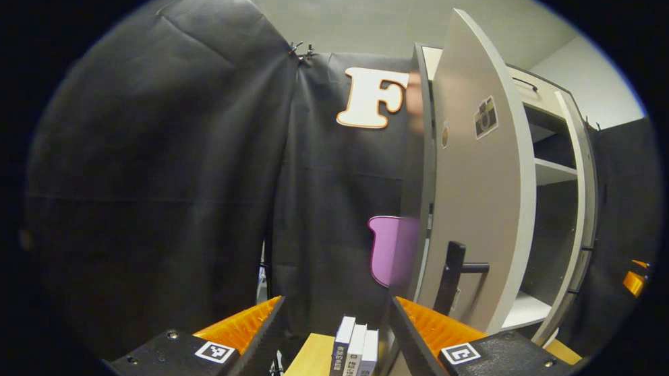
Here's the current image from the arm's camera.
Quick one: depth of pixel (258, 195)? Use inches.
Around 23.3 inches.
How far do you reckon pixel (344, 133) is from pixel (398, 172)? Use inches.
Around 9.4 inches.
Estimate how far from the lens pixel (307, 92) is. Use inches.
Around 29.9 inches.
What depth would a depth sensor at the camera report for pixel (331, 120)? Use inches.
Around 29.0 inches.
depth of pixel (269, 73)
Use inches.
Around 23.0 inches.
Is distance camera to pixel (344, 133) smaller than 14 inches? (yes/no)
No.
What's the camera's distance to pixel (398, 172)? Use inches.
Around 27.0 inches.
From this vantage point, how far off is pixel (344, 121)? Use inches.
Around 28.1 inches.
